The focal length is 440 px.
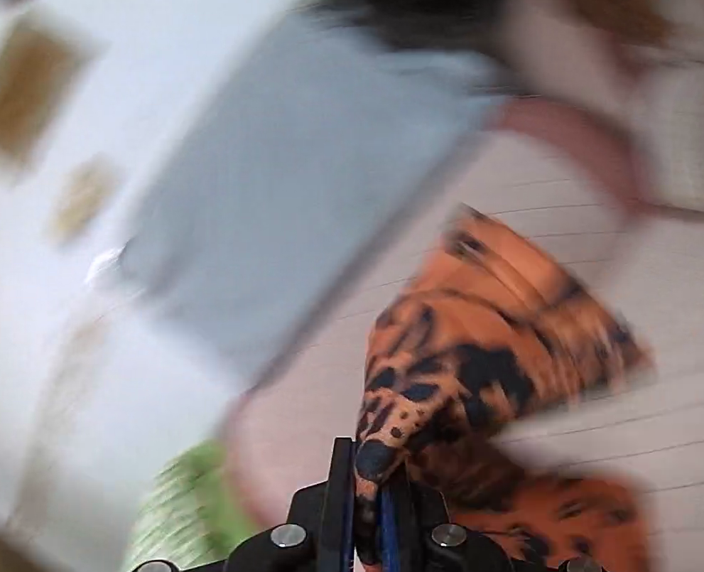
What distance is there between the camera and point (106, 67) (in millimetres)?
723

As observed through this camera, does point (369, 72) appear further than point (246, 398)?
No

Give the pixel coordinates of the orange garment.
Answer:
(496,344)

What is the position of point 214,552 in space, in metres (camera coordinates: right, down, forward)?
(-0.214, 0.405, 0.564)

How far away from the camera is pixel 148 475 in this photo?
99.0 centimetres

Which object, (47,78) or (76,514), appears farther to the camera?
(76,514)

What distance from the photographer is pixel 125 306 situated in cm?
85.3

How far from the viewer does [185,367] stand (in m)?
0.89

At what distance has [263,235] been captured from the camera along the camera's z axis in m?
0.69

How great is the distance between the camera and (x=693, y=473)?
0.25m

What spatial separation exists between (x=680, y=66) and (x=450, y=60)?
343mm

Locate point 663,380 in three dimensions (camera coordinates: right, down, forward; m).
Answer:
(0.294, 0.081, 0.331)

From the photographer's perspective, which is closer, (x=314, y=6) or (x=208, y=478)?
(x=314, y=6)

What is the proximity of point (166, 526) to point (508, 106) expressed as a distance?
0.88 metres

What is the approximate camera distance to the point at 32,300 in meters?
0.84

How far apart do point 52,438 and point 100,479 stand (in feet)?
0.59

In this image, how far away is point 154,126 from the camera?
767 millimetres

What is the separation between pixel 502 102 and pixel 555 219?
0.696 feet
